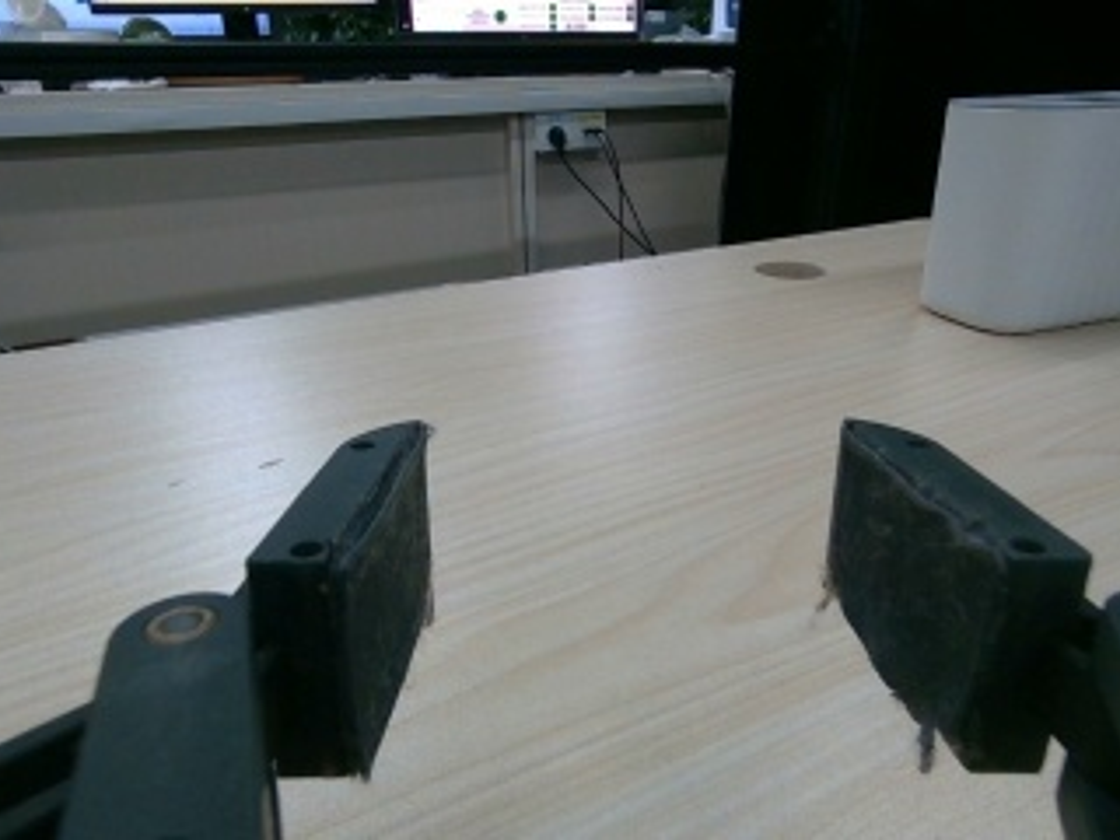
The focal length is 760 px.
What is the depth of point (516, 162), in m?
1.632
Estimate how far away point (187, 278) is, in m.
1.419
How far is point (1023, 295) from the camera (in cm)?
38.3
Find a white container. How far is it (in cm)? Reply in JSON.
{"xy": [1083, 183], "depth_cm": 36.2}
